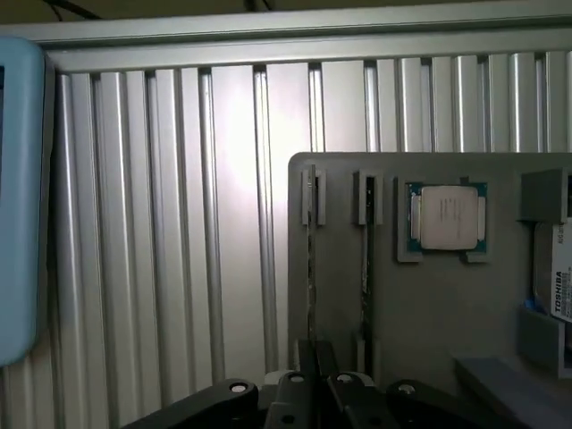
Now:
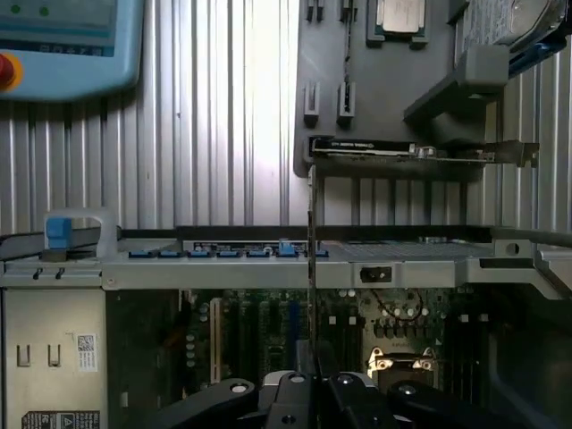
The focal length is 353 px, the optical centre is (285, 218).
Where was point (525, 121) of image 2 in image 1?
out of view
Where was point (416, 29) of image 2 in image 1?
[473, 245]
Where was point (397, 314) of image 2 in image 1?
out of view
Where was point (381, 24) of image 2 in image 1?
[417, 238]
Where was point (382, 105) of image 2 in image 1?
[420, 351]
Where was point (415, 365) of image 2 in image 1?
out of view
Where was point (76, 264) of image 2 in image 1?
out of view
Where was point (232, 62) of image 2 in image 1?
[191, 286]
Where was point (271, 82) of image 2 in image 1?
[250, 316]
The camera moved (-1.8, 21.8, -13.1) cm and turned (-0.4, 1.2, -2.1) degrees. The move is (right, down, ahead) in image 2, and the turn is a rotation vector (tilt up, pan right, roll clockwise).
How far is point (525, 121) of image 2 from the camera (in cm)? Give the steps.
Match in image 1: out of view, so can't triangulate
Depth by eye ≈ 39.1 cm
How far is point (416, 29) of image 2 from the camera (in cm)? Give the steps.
Match in image 1: (473, 245)
Lens distortion: small
Corrected for the turn = (473, 245) rotated by (0.4, -1.2, 2.1) degrees = (462, 249)
Disparity in y = 249 − 29 = 220 px
Pixels from centre = 249 − 218 = 31 px
Depth = (focal length × move down − pixels from centre × move ahead) / disparity = (353 × 21.8 − 31 × (-13.1)) / 220 = (7695.4 − (-406.1)) / 220 = 8101.5 / 220 = 36.8 cm
